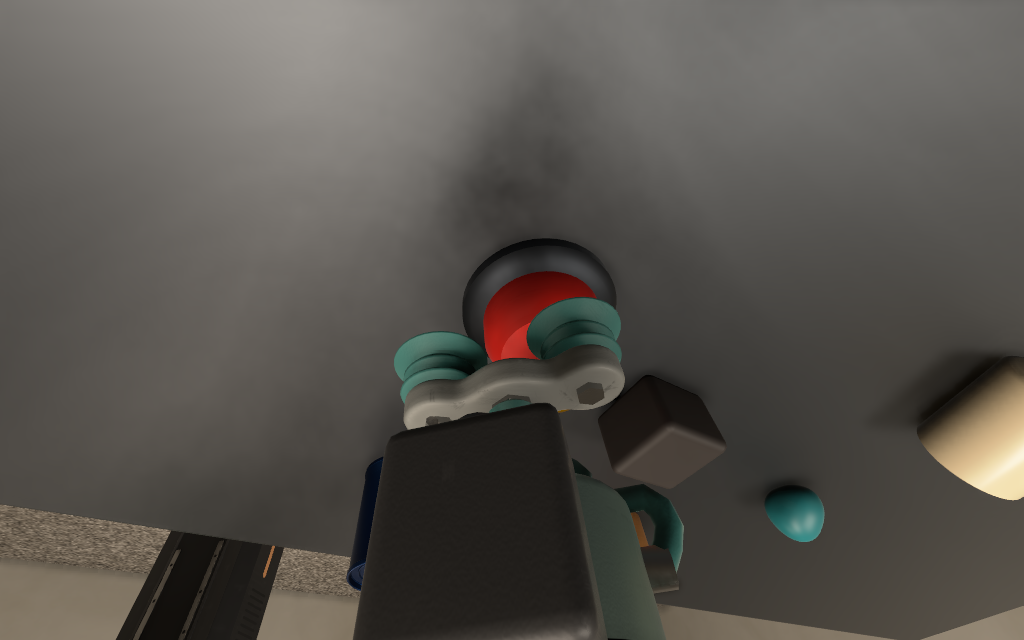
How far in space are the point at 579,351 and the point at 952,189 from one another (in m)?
0.263

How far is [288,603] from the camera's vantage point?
2.424 meters

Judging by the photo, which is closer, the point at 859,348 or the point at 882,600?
the point at 859,348

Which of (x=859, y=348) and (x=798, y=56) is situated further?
(x=859, y=348)

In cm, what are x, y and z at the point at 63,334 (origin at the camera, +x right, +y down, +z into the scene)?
(-25.4, 0.8, 24.7)

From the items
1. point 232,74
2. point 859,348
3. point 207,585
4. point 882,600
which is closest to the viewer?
point 232,74

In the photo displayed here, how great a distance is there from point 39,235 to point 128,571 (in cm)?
287.0

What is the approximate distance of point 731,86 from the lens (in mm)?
198

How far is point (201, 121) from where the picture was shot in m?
0.187

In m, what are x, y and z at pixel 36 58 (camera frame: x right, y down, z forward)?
(-0.183, -0.100, 0.168)

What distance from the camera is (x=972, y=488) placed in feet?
1.587

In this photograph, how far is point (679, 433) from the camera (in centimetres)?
27.9

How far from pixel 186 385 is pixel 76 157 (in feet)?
0.476

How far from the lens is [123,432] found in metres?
0.302

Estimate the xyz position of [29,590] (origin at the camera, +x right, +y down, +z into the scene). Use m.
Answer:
(-2.152, 1.207, 1.950)

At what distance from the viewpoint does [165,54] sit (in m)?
0.171

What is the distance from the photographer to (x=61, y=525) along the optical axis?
6.103 feet

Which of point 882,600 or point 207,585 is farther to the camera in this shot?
point 207,585

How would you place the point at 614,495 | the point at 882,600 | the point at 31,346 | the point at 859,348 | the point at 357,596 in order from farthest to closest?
the point at 357,596
the point at 882,600
the point at 859,348
the point at 31,346
the point at 614,495

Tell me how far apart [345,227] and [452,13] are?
109 millimetres

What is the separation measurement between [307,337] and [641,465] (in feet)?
0.761

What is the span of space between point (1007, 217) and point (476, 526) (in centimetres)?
36.7

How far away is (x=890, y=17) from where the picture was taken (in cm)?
18.6
